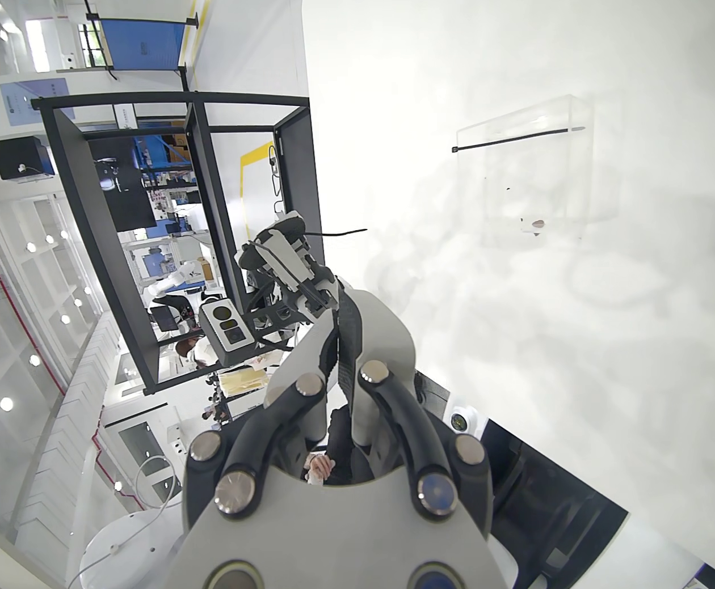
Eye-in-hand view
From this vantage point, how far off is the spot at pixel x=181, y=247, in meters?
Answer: It's roughly 3.01 meters from the lens.
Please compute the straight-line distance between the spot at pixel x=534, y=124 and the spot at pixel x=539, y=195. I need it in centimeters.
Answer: Around 6 centimeters, point to point.
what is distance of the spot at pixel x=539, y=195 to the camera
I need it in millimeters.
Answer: Looks like 241 millimeters.
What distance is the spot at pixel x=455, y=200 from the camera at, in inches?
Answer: It's 12 inches away.
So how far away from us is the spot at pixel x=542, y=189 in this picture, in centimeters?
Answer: Close to 24 centimeters.
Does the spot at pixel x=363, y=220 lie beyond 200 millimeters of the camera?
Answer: Yes
